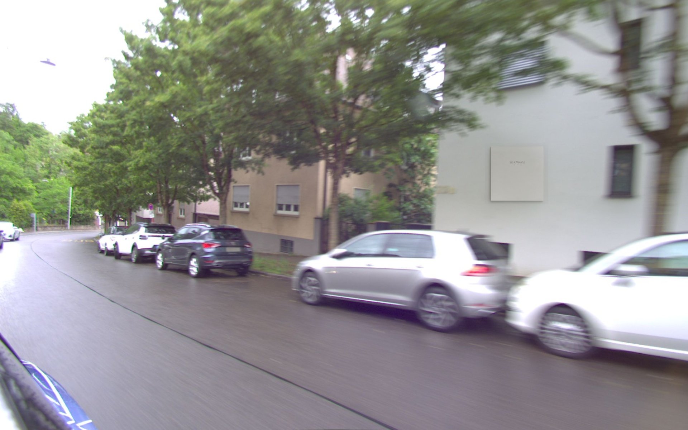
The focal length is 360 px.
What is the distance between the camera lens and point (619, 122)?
28.6 feet

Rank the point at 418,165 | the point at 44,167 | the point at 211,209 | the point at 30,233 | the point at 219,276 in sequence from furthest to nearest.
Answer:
the point at 44,167, the point at 30,233, the point at 211,209, the point at 418,165, the point at 219,276

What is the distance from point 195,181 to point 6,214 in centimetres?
5724

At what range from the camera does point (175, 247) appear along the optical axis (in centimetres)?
1093

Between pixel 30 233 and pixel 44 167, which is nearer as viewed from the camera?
pixel 30 233

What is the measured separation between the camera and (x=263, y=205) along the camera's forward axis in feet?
63.6

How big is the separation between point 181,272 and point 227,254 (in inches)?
101

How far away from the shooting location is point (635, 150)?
8697 mm

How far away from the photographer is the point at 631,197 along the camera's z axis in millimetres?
8533

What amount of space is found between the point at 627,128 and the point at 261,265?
11.0m

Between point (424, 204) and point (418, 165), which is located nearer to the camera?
point (424, 204)

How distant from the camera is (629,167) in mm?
8781

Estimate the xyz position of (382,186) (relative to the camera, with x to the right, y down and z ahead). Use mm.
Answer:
(2418, -1473, 19715)

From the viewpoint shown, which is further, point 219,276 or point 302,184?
point 302,184

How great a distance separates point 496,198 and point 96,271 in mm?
12621

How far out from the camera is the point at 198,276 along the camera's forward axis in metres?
10.0

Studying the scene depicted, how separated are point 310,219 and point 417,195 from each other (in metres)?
5.92

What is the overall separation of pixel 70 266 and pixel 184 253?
5.07 m

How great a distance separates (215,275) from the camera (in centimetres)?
1108

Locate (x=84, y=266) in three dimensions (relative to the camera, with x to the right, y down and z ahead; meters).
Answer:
(-9.16, 1.84, 12.88)

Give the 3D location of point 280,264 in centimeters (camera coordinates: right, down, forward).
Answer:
(-221, 188, 1357)

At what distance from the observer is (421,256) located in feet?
17.8

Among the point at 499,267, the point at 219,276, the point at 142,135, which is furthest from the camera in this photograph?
the point at 142,135
